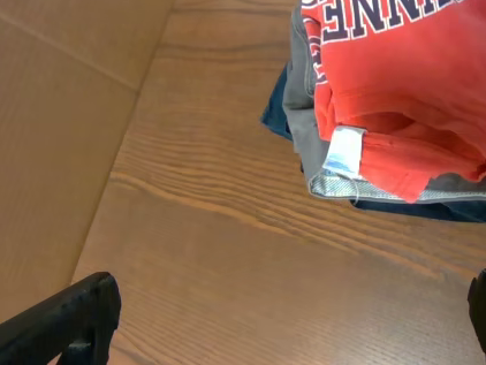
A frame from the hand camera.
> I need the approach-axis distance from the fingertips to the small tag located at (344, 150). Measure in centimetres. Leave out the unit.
18.4
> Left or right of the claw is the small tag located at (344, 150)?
right
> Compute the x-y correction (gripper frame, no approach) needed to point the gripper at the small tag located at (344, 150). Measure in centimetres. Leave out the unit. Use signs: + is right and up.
(3.7, -4.6)
